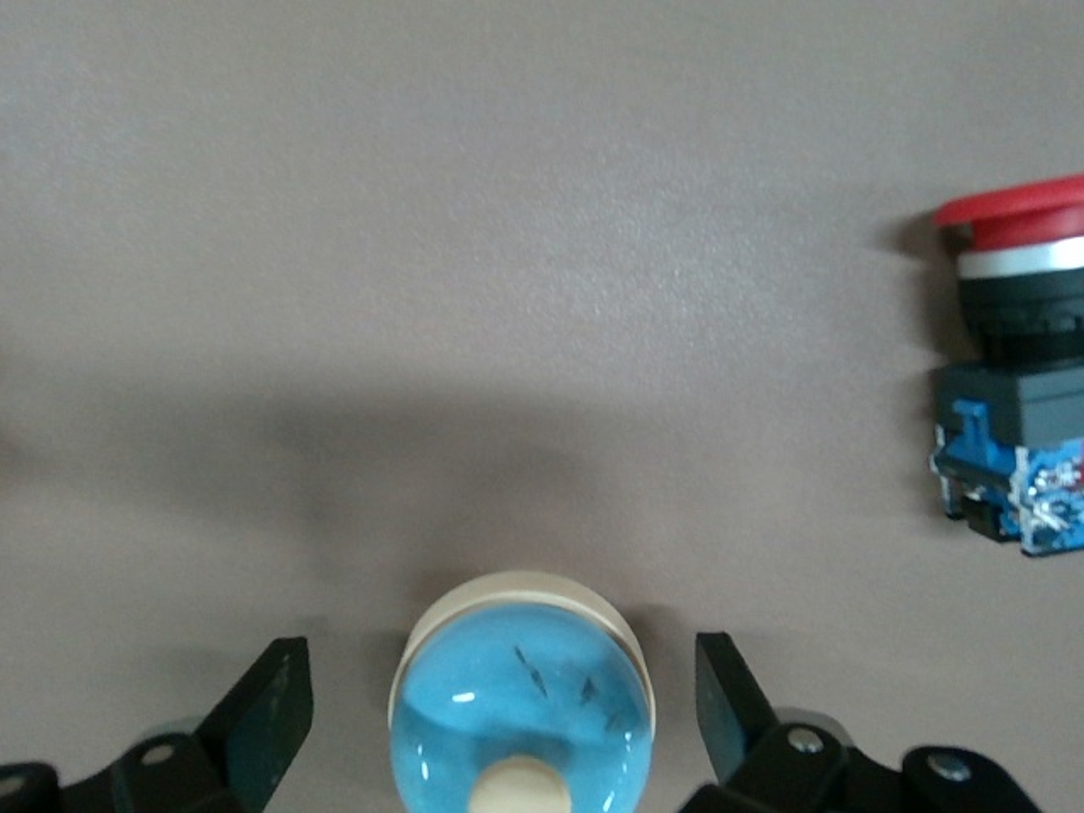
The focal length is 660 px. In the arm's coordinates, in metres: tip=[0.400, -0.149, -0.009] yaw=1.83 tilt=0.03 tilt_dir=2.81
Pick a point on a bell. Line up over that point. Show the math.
Bell: at (522, 702)
Going straight down, the gripper lands at: (502, 647)
Error right in the picture ≈ 0.005 m
Error up in the picture ≈ 0.004 m
Picture right, in the arm's axes = (cos(yaw), sin(yaw)) = (cos(1.83), sin(1.83)) = (-0.256, 0.967)
Picture up, in the arm's axes = (-sin(yaw), cos(yaw)) = (-0.967, -0.256)
Move = error right * picture right + error up * picture up = 0.005 * (-0.256, 0.967) + 0.004 * (-0.967, -0.256) = (-0.005, 0.004) m
New position = tip + move = (0.400, -0.149) + (-0.005, 0.004) = (0.395, -0.145) m
Distance to move = sqrt((-0.005)^2 + 0.004^2) = 0.006 m
Lined up before moving (within 0.02 m)? 0.006 < 0.02, so yes
